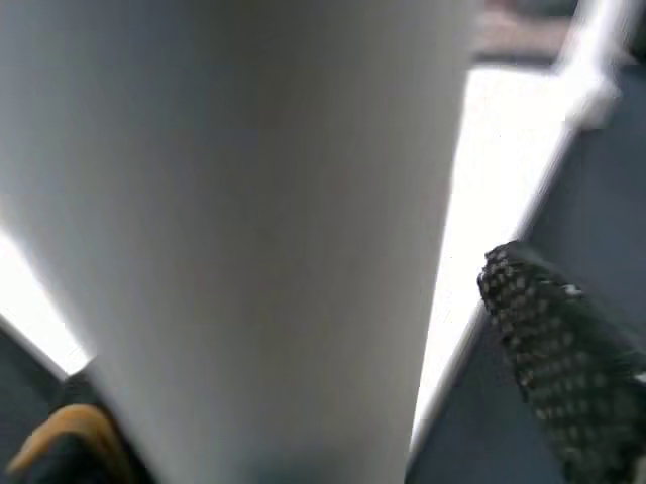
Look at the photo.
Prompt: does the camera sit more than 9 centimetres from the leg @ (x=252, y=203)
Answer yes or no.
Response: no

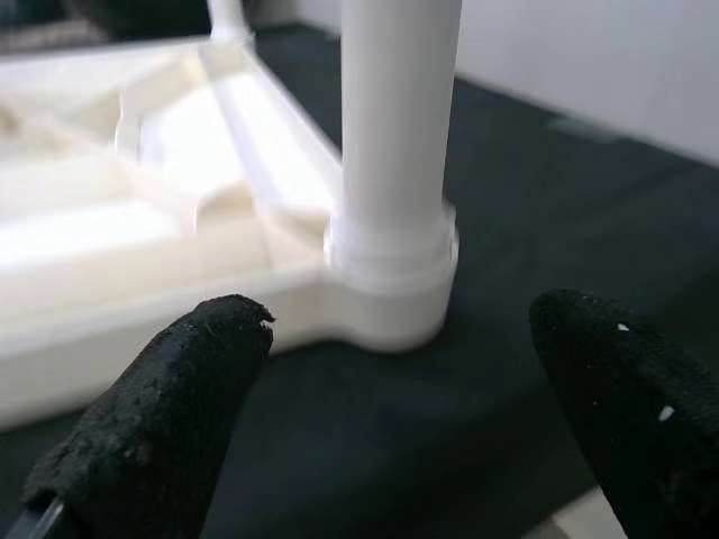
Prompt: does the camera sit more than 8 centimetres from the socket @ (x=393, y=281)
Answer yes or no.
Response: yes

